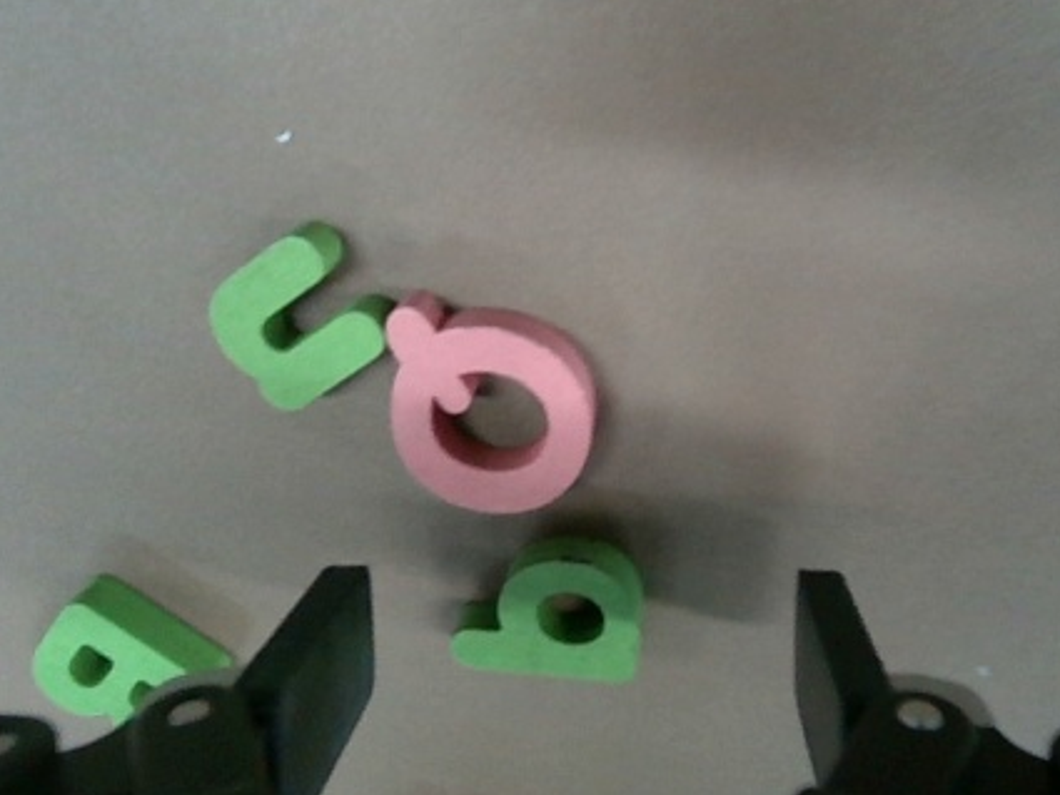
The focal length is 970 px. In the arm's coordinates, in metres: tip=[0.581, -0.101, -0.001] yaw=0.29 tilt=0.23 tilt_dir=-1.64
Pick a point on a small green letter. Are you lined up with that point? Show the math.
Small green letter: pixel (564, 616)
Spot straight below the gripper: (580, 642)
Error right in the image ≈ -0.004 m
Error up in the image ≈ 0.001 m
Image right, in the arm's axes = (cos(yaw), sin(yaw)) = (cos(0.29), sin(0.29)) = (0.958, 0.286)
Image up, in the arm's axes = (-sin(yaw), cos(yaw)) = (-0.286, 0.958)
Move = error right × image right + error up × image up = -0.004 × (0.958, 0.286) + 0.001 × (-0.286, 0.958) = (-0.004, 0.000) m
New position = tip + move = (0.581, -0.101) + (-0.004, 0.000) = (0.577, -0.101) m
Length of the move = √((-0.004)² + 0.000²) = 0.004 m
Lined up (within 0.02 m)? 0.004 < 0.02, so yes
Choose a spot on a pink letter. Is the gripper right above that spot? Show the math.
Pink letter: pixel (447, 352)
Spot straight below the gripper: (580, 642)
Error right in the image ≈ -0.018 m
Error up in the image ≈ 0.054 m
Image right, in the arm's axes = (cos(yaw), sin(yaw)) = (cos(0.29), sin(0.29)) = (0.958, 0.286)
Image up, in the arm's axes = (-sin(yaw), cos(yaw)) = (-0.286, 0.958)
Move = error right × image right + error up × image up = -0.018 × (0.958, 0.286) + 0.054 × (-0.286, 0.958) = (-0.033, 0.047) m
New position = tip + move = (0.581, -0.101) + (-0.033, 0.047) = (0.548, -0.054) m
Length of the move = √((-0.033)² + 0.047²) = 0.057 m
Lined up (within 0.02 m)? 0.057 ≥ 0.02, so no
